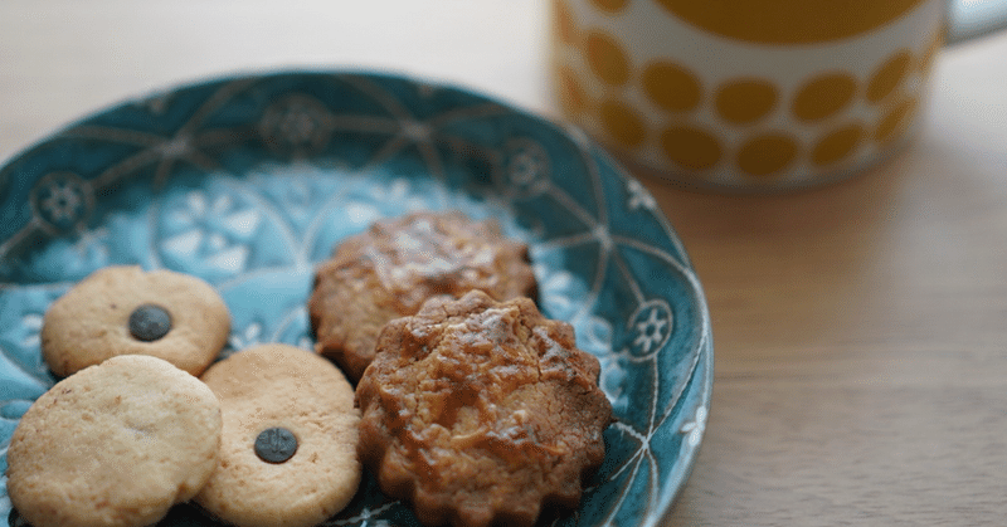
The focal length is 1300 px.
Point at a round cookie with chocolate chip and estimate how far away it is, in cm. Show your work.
Location: (135, 321)
Opposite edges: (42, 326), (228, 313)
Span in the image = sqrt((228 - 42)**2 + (326 - 313)**2) = 186 px
Physical span ~ 4.2 cm
Distance from the camera = focal length * physical span / span in the image = 1300 * 4.2 / 186 = 29.4 cm
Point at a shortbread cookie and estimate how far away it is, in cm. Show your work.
Location: (409, 278)
Opposite edges: (311, 316), (523, 243)
Span in the image = sqrt((523 - 311)**2 + (316 - 243)**2) = 224 px
Physical span ~ 5.3 cm
Distance from the camera = focal length * physical span / span in the image = 1300 * 5.3 / 224 = 30.8 cm
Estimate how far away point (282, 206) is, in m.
0.334
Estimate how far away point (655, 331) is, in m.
0.299
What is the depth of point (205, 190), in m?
0.336
